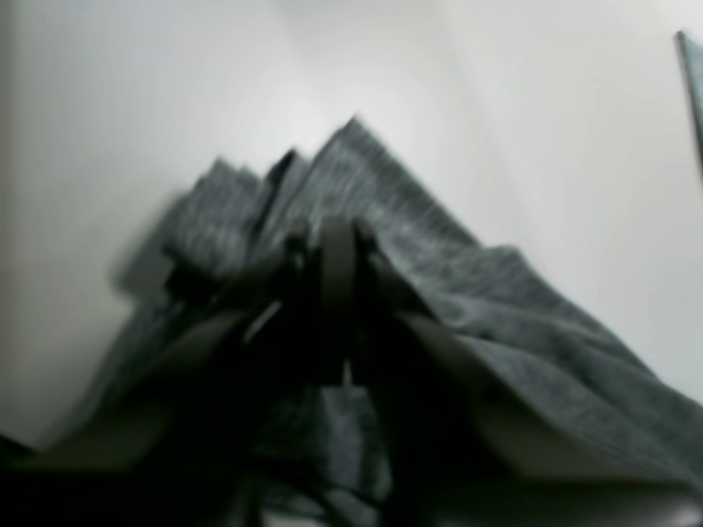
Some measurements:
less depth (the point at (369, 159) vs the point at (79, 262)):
the point at (79, 262)
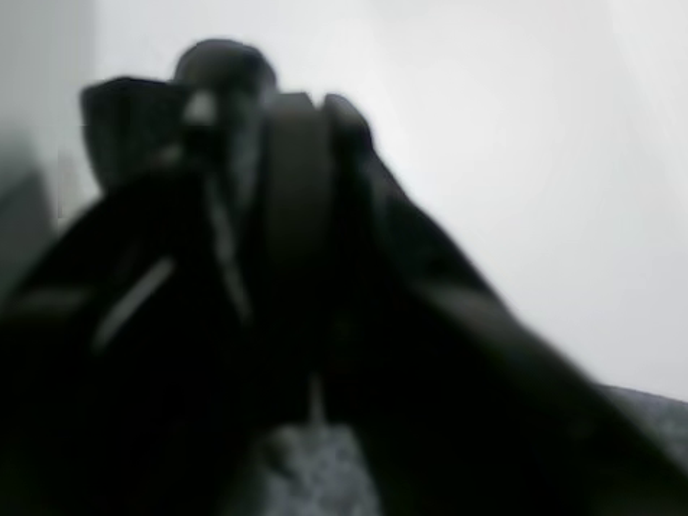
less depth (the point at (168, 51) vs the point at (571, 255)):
the point at (168, 51)
